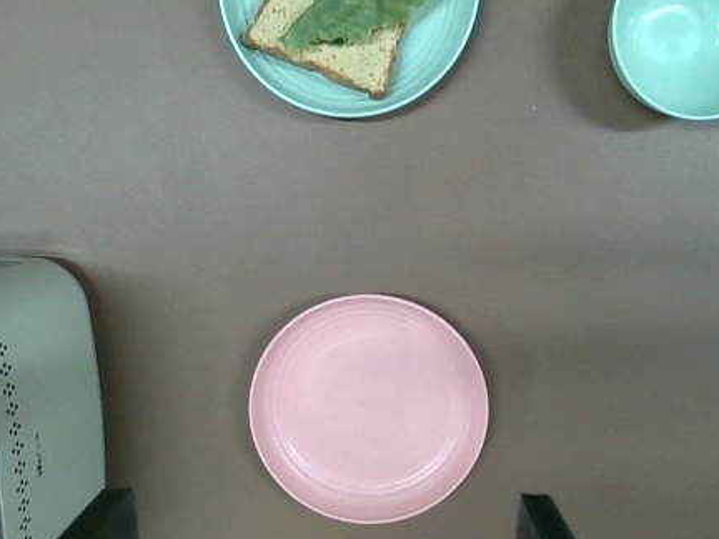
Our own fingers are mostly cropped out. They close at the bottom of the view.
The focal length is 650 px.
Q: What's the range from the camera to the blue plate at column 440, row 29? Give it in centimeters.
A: approx. 50.2 centimetres
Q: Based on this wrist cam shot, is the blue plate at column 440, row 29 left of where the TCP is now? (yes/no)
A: no
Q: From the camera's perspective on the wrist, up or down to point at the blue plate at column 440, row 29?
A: up
